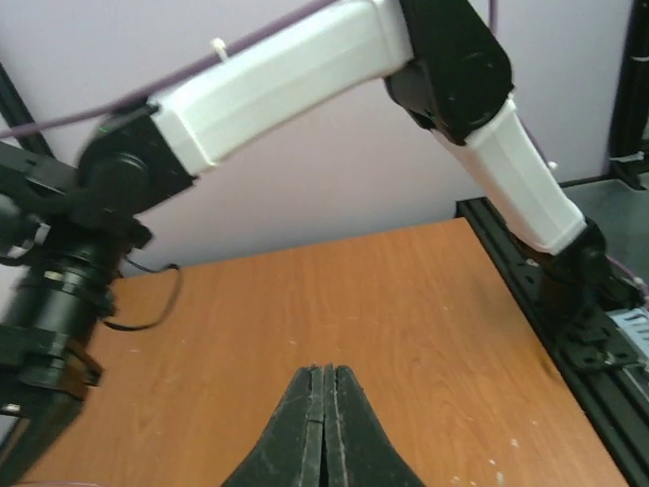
The distance between the lens and the spot at (537, 424) is 0.432 m.
The spot at (138, 404) and the spot at (546, 424) are 0.494 m apart.
The spot at (61, 312) sits 0.262 m from the camera.
